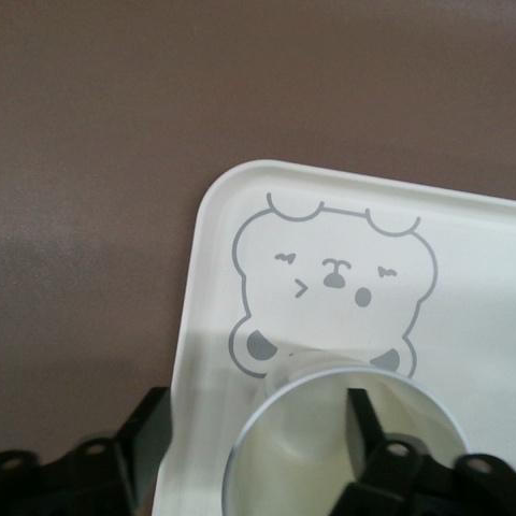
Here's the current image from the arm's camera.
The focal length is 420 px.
Along the tool axis, the cup at <302, 450> sits beyond the tool tip by 2.5 centimeters.
In the wrist camera image, pointing straight at the cup at <302, 450> requires the gripper to move down.
For alignment with the cup at <302, 450>, the direction of travel is right.
